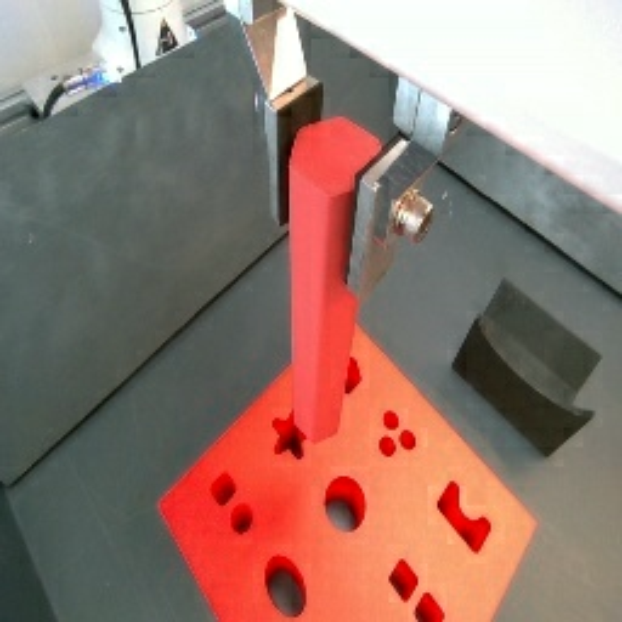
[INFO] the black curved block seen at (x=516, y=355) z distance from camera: 44.7 cm
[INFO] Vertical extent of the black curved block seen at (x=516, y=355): 6.4 cm
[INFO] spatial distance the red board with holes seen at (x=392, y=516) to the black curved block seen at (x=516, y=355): 23.5 cm
